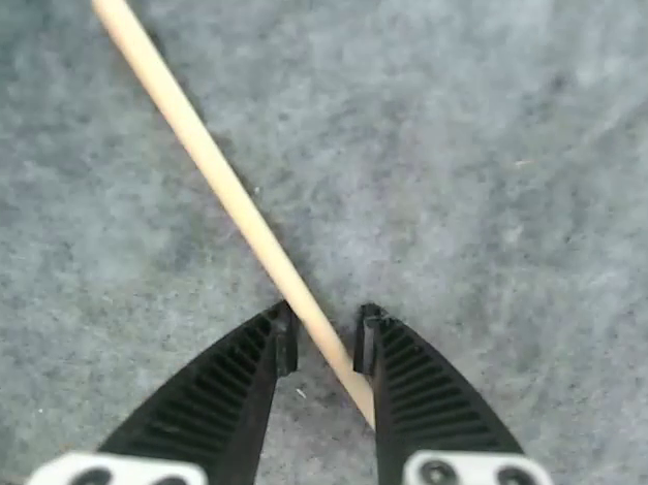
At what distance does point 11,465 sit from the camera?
13.8 cm

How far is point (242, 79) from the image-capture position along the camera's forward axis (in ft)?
0.314

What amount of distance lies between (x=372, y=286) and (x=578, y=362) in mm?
61

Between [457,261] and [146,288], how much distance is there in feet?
0.248

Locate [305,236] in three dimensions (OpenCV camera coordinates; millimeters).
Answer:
(-4, -1, 109)

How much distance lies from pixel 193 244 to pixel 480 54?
0.244 ft

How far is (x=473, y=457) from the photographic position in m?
0.076

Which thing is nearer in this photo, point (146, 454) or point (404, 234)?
point (146, 454)

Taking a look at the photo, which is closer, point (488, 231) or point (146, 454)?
point (146, 454)

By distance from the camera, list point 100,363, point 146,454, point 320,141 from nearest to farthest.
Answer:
1. point 146,454
2. point 320,141
3. point 100,363

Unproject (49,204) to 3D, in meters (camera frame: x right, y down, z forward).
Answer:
(-0.061, -0.008, 0.105)

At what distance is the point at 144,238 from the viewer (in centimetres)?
10.9

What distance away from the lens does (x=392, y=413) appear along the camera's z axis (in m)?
0.090

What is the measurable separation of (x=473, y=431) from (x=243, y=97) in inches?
3.12

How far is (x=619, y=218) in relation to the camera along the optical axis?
0.109 metres

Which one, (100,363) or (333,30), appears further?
(100,363)

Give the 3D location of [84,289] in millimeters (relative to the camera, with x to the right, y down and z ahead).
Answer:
(-58, 11, 114)

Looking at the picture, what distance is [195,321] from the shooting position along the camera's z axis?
0.119 meters

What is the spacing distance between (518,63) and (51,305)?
120 millimetres

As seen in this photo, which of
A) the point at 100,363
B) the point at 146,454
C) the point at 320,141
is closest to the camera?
the point at 146,454

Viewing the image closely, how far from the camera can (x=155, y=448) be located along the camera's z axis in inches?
3.21

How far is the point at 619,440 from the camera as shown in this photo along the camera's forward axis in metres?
0.137

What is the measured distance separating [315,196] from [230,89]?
0.094ft
